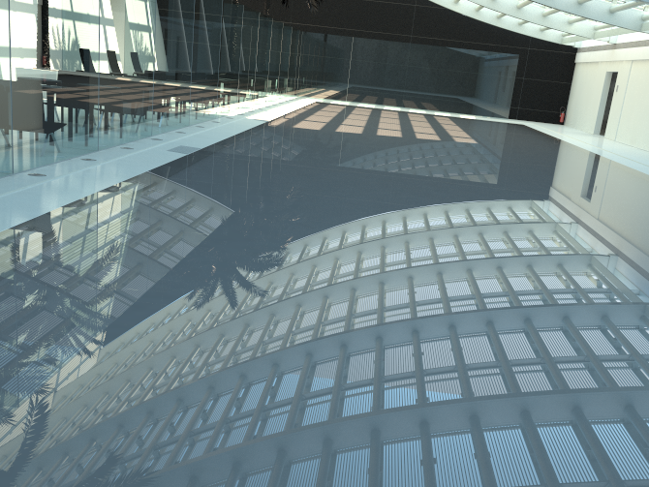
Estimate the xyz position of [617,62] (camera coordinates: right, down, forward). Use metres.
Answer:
(10.39, -6.31, 31.42)

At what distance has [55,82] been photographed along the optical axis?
1040 centimetres

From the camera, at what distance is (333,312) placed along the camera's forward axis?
553 cm

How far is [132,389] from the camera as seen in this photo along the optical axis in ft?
12.7

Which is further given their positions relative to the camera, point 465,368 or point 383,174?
point 383,174

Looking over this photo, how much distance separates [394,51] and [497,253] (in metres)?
30.7

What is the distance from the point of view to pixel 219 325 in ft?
16.4

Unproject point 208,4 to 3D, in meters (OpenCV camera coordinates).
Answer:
(-2.41, -4.89, 18.54)

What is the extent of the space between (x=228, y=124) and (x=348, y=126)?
4.94 m

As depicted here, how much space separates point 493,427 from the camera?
3.88 meters

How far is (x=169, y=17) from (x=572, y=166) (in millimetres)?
8950

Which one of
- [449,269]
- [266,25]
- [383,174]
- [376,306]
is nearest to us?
[376,306]

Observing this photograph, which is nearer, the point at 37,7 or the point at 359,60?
the point at 37,7

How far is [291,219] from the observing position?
28.7ft

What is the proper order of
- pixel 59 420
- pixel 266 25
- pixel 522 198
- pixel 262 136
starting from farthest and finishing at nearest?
pixel 266 25
pixel 262 136
pixel 522 198
pixel 59 420

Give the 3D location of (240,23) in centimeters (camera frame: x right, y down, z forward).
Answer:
(-213, -549, 2257)

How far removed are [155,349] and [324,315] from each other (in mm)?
1331

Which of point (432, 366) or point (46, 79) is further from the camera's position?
point (46, 79)

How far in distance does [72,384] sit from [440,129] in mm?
23726

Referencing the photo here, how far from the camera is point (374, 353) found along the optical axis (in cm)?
477

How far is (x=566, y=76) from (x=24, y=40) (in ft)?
107

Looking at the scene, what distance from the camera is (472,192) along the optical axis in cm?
1246

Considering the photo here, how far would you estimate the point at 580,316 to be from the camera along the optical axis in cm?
610
